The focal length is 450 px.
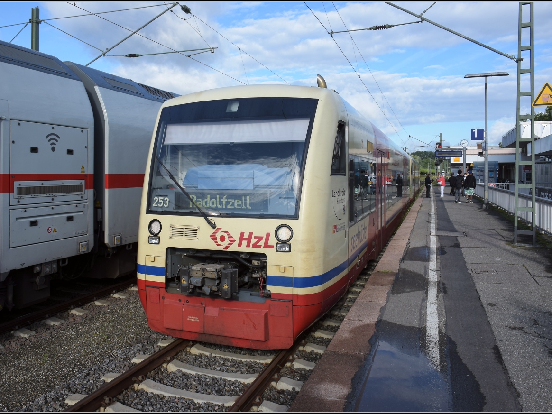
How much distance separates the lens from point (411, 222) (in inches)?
636

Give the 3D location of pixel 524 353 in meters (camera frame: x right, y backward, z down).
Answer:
(2.56, -4.63, 1.51)

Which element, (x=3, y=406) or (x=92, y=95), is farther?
(x=92, y=95)

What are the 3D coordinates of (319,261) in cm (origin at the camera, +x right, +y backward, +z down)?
(47, -477, 58)

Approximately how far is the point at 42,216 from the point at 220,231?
283 cm

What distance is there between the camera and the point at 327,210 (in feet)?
16.1

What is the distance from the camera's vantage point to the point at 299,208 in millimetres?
4682

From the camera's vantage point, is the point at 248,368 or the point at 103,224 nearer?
the point at 248,368

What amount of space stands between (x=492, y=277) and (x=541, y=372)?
12.1 feet

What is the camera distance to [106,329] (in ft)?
19.4

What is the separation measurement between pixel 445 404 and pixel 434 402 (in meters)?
0.09

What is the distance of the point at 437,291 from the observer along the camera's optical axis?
6902mm

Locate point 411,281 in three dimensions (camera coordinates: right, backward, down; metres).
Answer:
(2.28, -7.54, 1.25)

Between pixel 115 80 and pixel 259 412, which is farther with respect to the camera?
pixel 115 80

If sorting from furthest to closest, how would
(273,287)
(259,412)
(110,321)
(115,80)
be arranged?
(115,80) → (110,321) → (273,287) → (259,412)

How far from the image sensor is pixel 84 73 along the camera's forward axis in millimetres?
7285

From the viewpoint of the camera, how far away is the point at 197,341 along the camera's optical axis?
5.16 m

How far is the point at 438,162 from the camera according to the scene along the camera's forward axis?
1918 inches

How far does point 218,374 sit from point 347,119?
11.4 feet

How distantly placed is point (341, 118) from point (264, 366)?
118 inches

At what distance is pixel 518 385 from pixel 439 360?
2.43 feet

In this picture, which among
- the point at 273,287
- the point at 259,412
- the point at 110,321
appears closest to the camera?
the point at 259,412

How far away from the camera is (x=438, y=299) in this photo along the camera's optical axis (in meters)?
6.51
